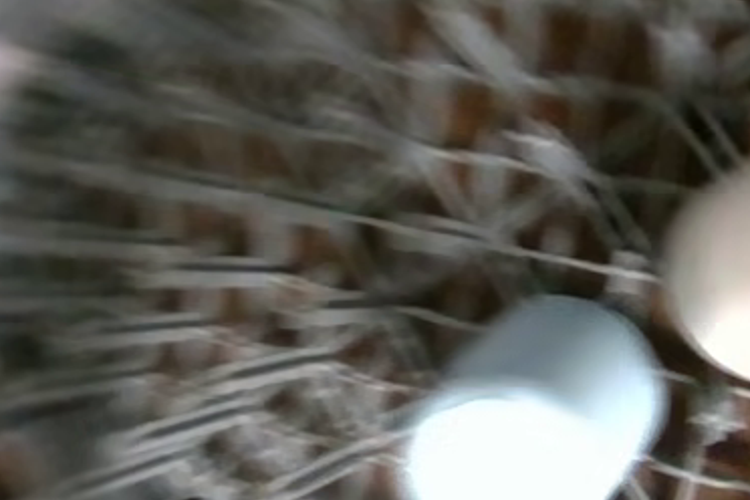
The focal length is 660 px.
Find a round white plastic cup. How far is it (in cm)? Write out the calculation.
Location: (541, 420)
Edges: (450, 371), (610, 496)
Size in the image = sqrt((610 - 450)**2 + (496 - 371)**2) = 203 px
Real size ~ 6.0 cm
Distance from the camera = focal length * real size / size in the image = 660 * 6.0 / 203 = 19.5 cm
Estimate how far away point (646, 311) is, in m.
0.285
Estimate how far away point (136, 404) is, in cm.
38.7
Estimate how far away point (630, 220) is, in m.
0.288
